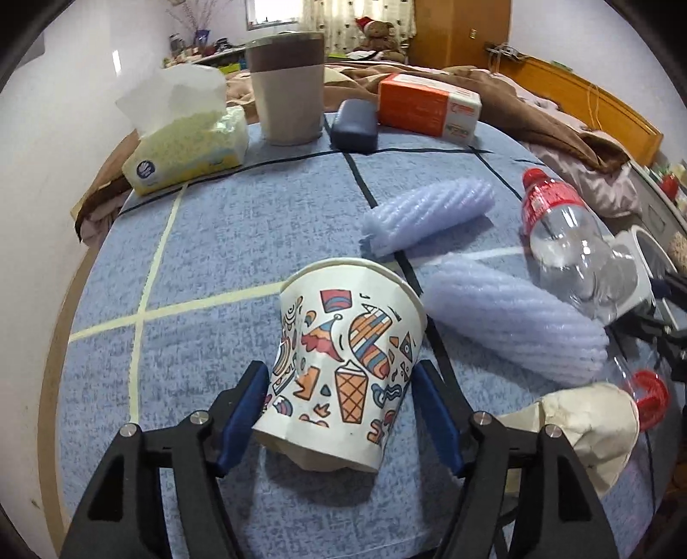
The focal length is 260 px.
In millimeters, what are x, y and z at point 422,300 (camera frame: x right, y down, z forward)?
(42, 2, 130)

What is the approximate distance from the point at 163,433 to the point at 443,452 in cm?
9.4

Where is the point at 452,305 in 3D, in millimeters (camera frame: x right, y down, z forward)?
(53, 4, 118)

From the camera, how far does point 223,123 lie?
200mm

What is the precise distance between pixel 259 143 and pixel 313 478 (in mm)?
315

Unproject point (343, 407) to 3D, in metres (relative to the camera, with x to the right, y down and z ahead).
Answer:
(0.001, 0.034, 0.077)

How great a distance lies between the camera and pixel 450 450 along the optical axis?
0.068 meters

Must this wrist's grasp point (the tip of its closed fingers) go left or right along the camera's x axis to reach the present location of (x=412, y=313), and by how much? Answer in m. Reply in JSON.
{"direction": "right", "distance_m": 0.031}

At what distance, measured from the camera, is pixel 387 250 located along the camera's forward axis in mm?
145

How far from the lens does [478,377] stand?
0.114 meters

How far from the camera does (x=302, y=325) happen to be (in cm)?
9.7

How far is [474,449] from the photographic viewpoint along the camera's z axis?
2.47 inches

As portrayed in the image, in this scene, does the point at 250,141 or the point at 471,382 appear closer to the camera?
the point at 471,382

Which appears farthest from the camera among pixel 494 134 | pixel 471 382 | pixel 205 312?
pixel 494 134

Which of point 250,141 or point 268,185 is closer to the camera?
point 268,185

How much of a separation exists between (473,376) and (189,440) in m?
0.123

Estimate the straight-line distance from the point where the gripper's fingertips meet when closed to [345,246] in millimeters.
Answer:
72

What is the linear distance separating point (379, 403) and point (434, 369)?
0.110 ft

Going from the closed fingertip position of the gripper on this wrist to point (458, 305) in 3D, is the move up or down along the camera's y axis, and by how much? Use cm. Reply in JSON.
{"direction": "up", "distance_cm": 3.1}

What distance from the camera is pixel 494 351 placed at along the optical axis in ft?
0.387

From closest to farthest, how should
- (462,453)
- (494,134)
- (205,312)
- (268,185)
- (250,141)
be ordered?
(462,453) → (205,312) → (268,185) → (250,141) → (494,134)

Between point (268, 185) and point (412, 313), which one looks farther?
point (268, 185)

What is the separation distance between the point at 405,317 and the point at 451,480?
0.077m

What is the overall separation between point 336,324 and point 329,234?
0.090 m

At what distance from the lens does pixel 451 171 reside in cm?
22.2

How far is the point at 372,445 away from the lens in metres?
0.076

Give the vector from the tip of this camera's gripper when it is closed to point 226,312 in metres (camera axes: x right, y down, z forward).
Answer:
(-0.062, -0.026, 0.004)
